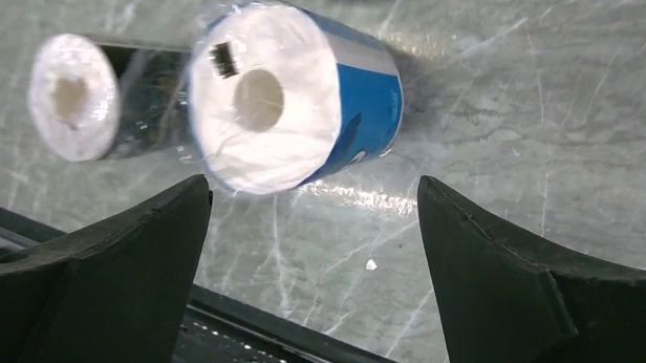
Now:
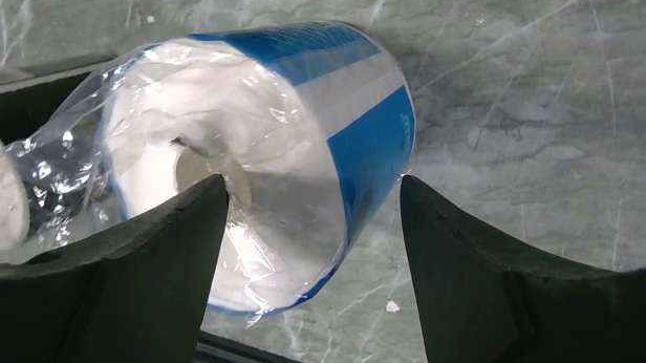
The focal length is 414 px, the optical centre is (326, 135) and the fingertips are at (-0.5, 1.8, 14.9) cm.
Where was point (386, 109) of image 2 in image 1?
[381, 80]
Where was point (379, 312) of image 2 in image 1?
[359, 270]
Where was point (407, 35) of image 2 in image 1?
[403, 44]
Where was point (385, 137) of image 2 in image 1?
[377, 99]
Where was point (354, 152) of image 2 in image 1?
[355, 89]
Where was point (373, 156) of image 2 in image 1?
[367, 107]
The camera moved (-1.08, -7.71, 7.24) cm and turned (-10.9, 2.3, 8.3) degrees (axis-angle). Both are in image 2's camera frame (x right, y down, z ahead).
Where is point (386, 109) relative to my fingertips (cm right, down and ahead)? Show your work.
Match in image 1: (381, 80)
Lens distortion: small
Corrected for the turn = (381, 80) rotated by (10.9, -2.3, -8.3) degrees = (352, -9)
Shift in y = -9 - 109 = -118 px
Pixels from centre = -9 - 135 = -144 px
Depth = (focal length * move down - pixels from centre * move ahead) / shift = (414 * (-7.71) - (-144) * 7.24) / (-118) = (-3191.94 - (-1042.56)) / (-118) = -2149.38 / (-118) = 18.2 cm
Right of the camera = (x - centre x) * depth / focal length = (386 - 326) * 18.2 / 414 = 2.6 cm
Down from the camera = (y - centre y) * depth / focal length = (109 - 135) * 18.2 / 414 = -1.1 cm
Offset = (right, down, depth) - fingertips = (2.6, -1.1, 18.2) - (-0.5, 1.8, 14.9) = (3.1, -2.9, 3.3) cm
If I closed now, would that point be between the fingertips? no
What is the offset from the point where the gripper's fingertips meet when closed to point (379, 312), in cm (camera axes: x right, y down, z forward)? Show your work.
Match in image 1: (359, 270)
Lens distortion: small
Corrected for the turn = (359, 270) rotated by (10.9, -2.3, -8.3) degrees = (354, 182)
Shift in y = 182 - 312 = -130 px
Pixels from centre = 182 - 135 = 47 px
Depth = (focal length * move down - pixels from centre * move ahead) / shift = (414 * (-7.71) - 47 * 7.24) / (-130) = (-3191.94 - 340.28) / (-130) = -3532.22 / (-130) = 27.2 cm
Right of the camera = (x - centre x) * depth / focal length = (379 - 326) * 27.2 / 414 = 3.5 cm
Down from the camera = (y - centre y) * depth / focal length = (312 - 135) * 27.2 / 414 = 11.6 cm
Offset = (right, down, depth) - fingertips = (3.5, 11.6, 27.2) - (-0.5, 1.8, 14.9) = (4.0, 9.8, 12.3) cm
If I closed now, would that point be between the fingertips? no
